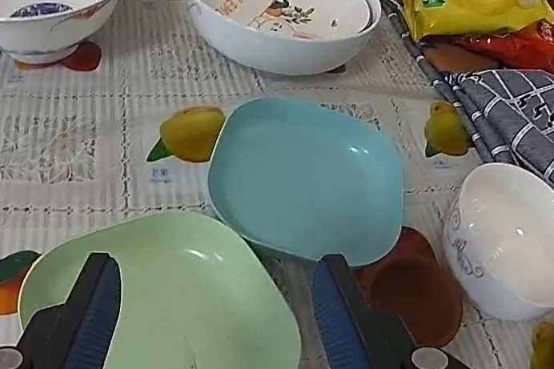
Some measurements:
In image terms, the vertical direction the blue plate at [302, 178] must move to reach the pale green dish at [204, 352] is down.
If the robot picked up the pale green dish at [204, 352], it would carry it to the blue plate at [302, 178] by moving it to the right in the frame.
